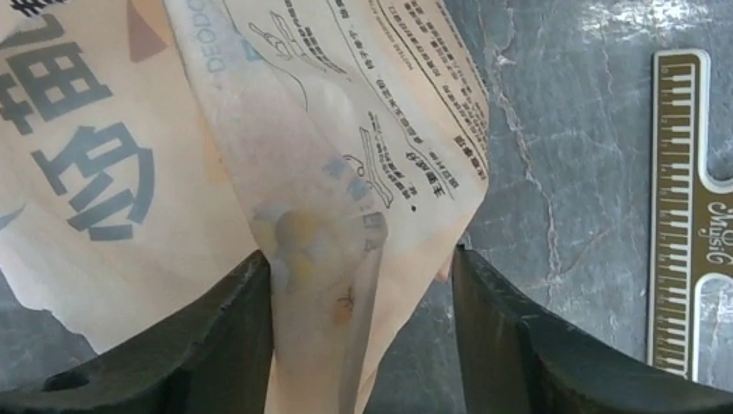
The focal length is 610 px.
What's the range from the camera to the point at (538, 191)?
I'd say 10.9 inches.
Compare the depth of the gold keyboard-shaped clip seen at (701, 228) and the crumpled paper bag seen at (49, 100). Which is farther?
Looks like the gold keyboard-shaped clip.
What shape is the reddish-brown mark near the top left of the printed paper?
Roughly a triangle
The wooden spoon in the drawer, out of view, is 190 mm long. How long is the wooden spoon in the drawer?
The wooden spoon is 190 mm long.
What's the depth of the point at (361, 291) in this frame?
I'd estimate 5.3 inches.
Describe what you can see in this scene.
A crumpled piece of printed paper or a paper bag lies between two dark gripper fingers, with a translucent strip over it. To the right is a gold, flat item with a piano-key pattern and the word "Music". They are on a dark grey surface with pale, vein-like lines.
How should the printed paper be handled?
Grip it lightly and lift it slowly so that it doesn't tear.
